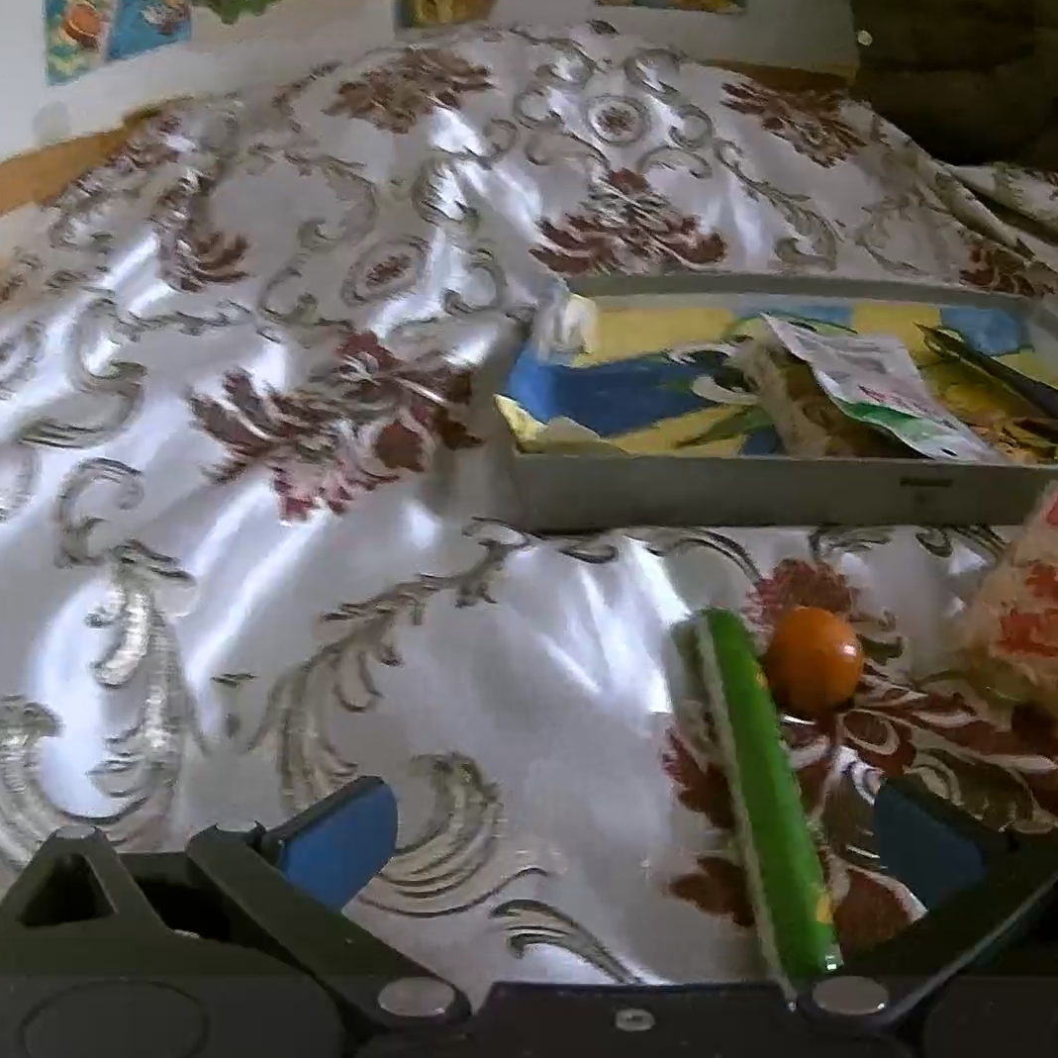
pixel of the grey tray: [825, 498]
shiny floral bedspread pixel: [232, 478]
green stick pack pixel: [756, 785]
estimated width of the orange ball-shaped snack (inches): 1.4
